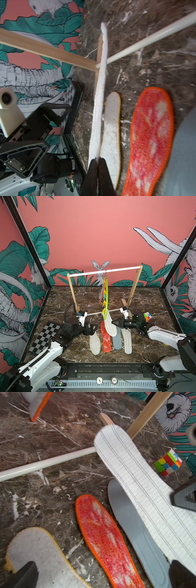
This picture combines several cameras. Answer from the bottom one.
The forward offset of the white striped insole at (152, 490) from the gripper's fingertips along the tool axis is three inches.
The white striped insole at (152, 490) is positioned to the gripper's right.
